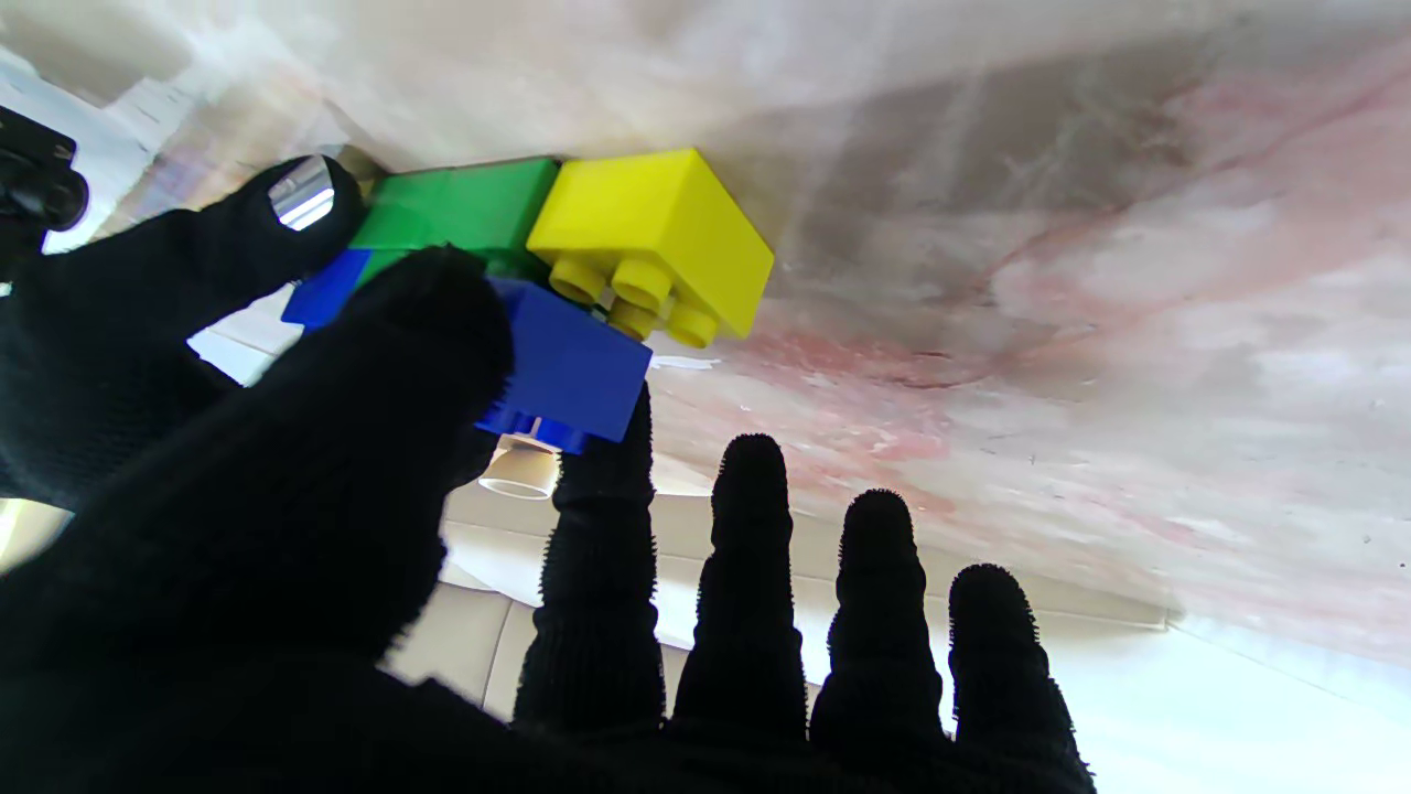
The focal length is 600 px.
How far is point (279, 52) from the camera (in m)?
0.112
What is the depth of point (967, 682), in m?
0.122
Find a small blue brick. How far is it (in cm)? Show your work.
Location: (321, 293)
Endpoints: (300, 323), (352, 249)
Size in the image = sqrt((352 - 300)**2 + (323 - 249)**2) = 90 px
Physical size ~ 2.0 cm
Distance = focal length * physical size / size in the image = 600 * 2.0 / 90 = 13.3 cm
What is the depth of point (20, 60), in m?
0.147
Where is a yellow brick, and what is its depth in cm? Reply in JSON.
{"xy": [644, 229], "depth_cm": 9.8}
